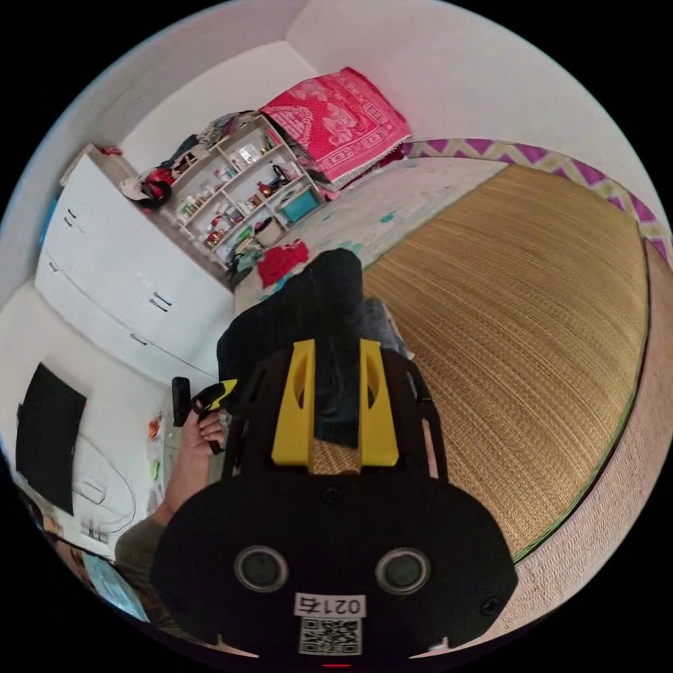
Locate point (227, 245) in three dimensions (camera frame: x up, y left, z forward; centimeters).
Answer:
(108.6, 123.4, 180.5)

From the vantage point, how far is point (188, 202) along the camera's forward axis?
1356 millimetres

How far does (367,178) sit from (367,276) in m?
1.32

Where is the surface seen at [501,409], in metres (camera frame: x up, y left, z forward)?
(-0.149, -0.378, 0.360)

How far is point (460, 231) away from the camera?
64.2 centimetres

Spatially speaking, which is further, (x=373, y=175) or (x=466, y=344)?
(x=373, y=175)

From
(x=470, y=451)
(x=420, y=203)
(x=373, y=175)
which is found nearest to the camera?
(x=470, y=451)

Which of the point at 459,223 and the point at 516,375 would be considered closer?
the point at 516,375

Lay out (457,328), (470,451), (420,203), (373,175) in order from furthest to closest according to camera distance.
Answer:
(373,175) > (420,203) > (457,328) > (470,451)

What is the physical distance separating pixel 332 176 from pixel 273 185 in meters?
0.71

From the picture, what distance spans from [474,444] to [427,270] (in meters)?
0.57

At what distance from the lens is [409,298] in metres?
0.63

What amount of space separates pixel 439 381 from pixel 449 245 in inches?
20.97

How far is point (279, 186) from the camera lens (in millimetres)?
1523

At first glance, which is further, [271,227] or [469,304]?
[271,227]

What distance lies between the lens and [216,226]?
1.66 metres

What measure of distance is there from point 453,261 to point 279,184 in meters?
1.86

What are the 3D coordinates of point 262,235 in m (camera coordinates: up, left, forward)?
(1.008, 0.720, 1.591)

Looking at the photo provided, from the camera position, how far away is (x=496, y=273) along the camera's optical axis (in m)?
0.50

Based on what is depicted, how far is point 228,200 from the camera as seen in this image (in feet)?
4.99

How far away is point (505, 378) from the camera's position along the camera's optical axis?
38.3 cm

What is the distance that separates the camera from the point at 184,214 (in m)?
1.39

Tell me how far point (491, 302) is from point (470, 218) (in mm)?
466
